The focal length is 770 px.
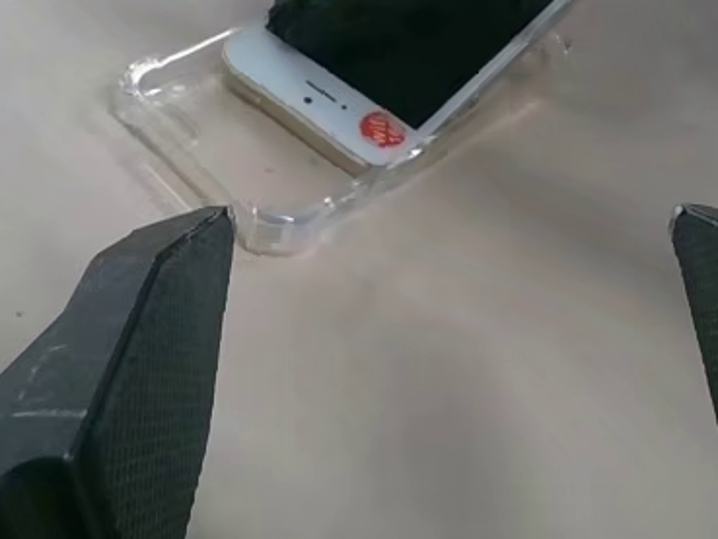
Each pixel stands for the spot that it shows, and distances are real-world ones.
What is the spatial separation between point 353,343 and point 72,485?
0.293ft

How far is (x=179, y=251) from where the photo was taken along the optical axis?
8.2 centimetres

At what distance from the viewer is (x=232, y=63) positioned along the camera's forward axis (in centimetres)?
17.9

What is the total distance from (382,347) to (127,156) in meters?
0.071

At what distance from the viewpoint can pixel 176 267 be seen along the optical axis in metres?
0.080

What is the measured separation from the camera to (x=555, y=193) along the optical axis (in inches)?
7.26

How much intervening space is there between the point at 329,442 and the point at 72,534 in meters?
0.072

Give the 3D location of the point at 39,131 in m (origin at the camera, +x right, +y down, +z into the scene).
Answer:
(-0.069, -0.030, 0.167)

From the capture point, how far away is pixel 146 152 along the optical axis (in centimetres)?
17.0

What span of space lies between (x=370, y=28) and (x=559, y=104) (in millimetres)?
58

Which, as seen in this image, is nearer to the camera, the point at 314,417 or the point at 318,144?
the point at 314,417

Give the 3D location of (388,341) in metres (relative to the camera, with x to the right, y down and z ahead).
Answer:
(0.006, 0.014, 0.149)

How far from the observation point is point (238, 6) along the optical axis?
206 millimetres

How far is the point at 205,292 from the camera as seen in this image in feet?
0.300

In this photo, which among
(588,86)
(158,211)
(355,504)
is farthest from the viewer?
(588,86)

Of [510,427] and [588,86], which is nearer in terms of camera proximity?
[510,427]

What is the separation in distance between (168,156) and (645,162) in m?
0.121

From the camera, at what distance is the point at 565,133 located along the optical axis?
0.654 feet

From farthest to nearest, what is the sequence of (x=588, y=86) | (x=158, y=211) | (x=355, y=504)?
(x=588, y=86) > (x=158, y=211) > (x=355, y=504)

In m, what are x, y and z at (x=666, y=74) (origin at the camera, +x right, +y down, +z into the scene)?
(0.093, -0.059, 0.224)

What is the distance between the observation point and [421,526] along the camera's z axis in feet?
0.413

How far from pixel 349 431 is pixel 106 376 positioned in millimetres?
75

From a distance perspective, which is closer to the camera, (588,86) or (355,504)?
(355,504)
